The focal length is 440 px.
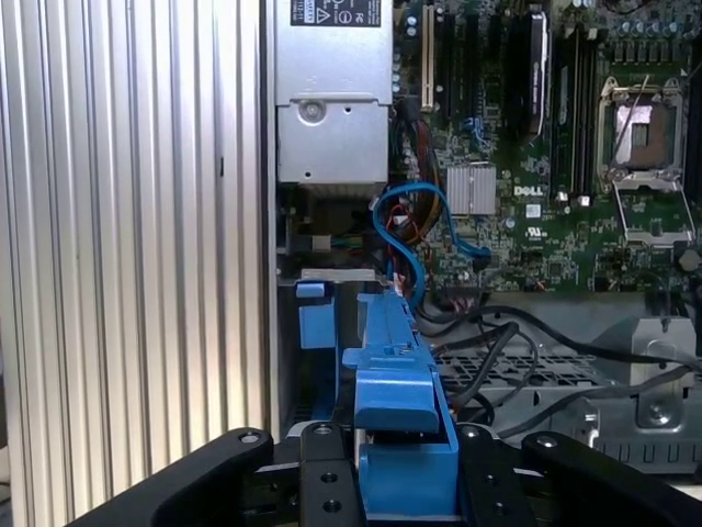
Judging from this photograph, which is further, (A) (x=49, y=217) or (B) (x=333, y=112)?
(A) (x=49, y=217)

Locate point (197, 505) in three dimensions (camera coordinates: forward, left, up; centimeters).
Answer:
(9.3, 3.3, -5.1)

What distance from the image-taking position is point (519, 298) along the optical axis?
0.415 metres

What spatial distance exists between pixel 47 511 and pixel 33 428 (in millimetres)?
83

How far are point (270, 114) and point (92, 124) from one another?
0.835ft

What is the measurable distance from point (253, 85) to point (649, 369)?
408 millimetres

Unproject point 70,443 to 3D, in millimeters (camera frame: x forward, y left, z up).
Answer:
(422, 275, -171)

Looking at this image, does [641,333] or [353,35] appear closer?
[353,35]

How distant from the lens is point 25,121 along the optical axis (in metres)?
0.397

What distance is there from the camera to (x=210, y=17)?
39.5 centimetres

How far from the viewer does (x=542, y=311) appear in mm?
419

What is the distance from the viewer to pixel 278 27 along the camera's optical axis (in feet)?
0.786

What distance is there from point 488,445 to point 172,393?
37.8 centimetres

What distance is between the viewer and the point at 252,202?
1.333ft

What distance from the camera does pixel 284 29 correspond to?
0.787 ft

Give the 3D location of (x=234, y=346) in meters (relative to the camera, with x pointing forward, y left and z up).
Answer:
(0.415, 0.111, -0.074)

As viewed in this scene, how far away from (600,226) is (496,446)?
35.9cm

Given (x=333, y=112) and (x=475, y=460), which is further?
(x=333, y=112)

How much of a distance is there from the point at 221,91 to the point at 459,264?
27.1cm

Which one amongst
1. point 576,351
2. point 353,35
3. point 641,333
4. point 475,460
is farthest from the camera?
point 576,351

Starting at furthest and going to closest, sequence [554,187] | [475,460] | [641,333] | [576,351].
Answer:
1. [576,351]
2. [554,187]
3. [641,333]
4. [475,460]

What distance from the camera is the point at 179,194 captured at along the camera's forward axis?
0.405 meters

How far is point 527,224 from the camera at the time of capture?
1.305 feet
